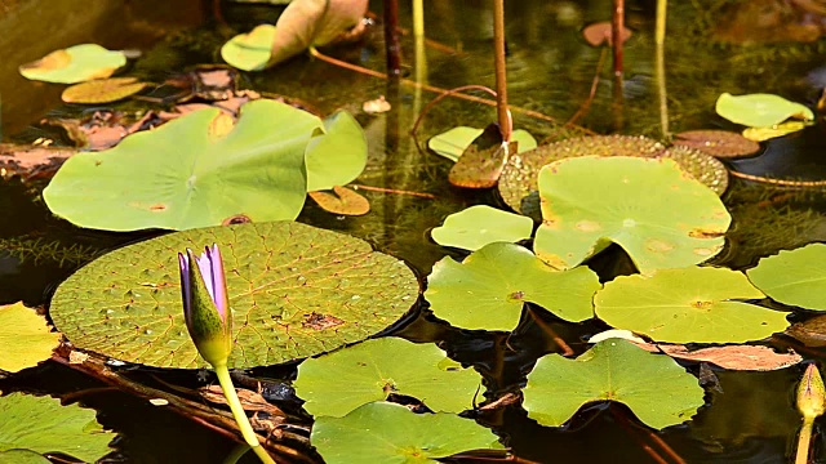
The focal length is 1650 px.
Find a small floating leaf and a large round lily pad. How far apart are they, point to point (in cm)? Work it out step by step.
Small floating leaf: at (627, 213), depth: about 183.1 cm
Large round lily pad: at (262, 294), depth: about 168.0 cm
Gap in the image plane: about 40.1 cm
Depth gap = 183.1 - 168.0 = 15.1 cm
Total distance = sqrt(gap in the image plane^2 + depth gap^2) = sqrt(40.1^2 + 15.1^2) = 42.8 cm
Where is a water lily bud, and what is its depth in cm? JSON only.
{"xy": [207, 304], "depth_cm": 138.8}
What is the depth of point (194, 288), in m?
1.38
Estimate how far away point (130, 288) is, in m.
1.69
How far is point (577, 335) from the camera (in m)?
1.68
